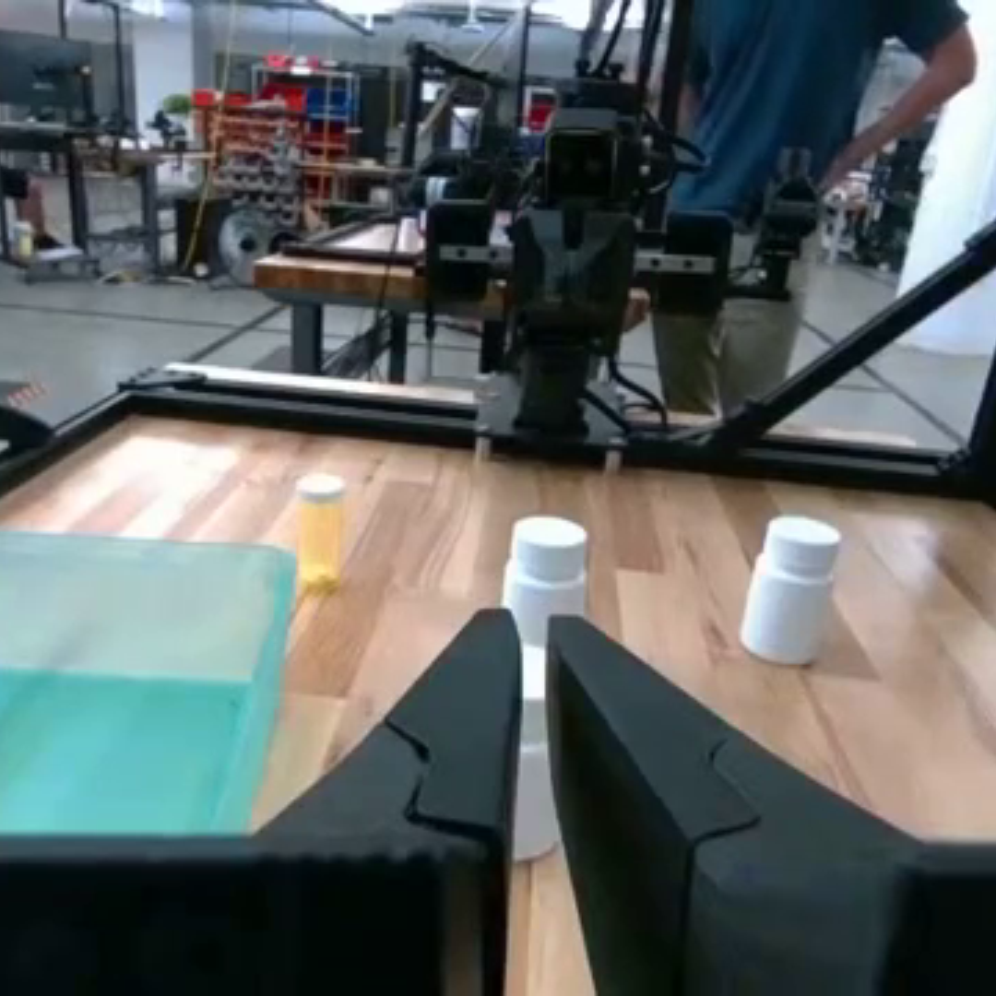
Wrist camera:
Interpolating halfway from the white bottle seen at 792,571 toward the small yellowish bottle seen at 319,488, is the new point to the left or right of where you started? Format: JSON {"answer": "left"}
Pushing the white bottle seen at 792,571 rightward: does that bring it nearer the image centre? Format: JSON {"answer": "no"}
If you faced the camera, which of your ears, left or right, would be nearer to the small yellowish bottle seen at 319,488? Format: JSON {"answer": "right"}
